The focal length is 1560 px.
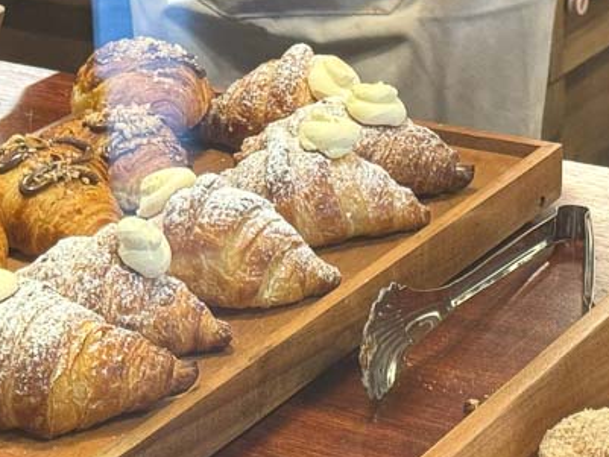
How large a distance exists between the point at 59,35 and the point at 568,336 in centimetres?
68

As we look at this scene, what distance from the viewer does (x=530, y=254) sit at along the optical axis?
32.9 inches

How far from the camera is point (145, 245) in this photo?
77 centimetres

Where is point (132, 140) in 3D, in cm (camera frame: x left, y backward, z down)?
(11, -96, -5)

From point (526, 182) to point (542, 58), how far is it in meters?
0.12

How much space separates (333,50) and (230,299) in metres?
0.36

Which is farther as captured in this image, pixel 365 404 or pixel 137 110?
pixel 137 110

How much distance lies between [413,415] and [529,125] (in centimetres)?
37

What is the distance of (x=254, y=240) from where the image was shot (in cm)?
80

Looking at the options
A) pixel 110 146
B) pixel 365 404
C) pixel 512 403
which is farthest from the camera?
pixel 110 146

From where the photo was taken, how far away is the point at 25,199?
897 mm

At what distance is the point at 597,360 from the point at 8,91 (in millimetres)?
707

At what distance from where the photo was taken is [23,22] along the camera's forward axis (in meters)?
1.25

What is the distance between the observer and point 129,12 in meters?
1.02

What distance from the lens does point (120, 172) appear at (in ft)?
3.06

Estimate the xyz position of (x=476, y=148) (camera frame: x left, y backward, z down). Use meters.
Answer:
(-0.11, -1.01, -0.05)

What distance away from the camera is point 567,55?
3.14ft

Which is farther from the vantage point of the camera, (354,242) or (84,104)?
(84,104)

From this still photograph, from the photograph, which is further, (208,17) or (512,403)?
(208,17)

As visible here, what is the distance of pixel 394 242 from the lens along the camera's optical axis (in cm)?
87

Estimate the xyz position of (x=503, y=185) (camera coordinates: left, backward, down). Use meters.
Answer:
(-0.12, -0.93, -0.03)

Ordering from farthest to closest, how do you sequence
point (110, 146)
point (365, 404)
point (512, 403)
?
point (110, 146) → point (365, 404) → point (512, 403)

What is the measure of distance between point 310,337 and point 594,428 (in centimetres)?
18
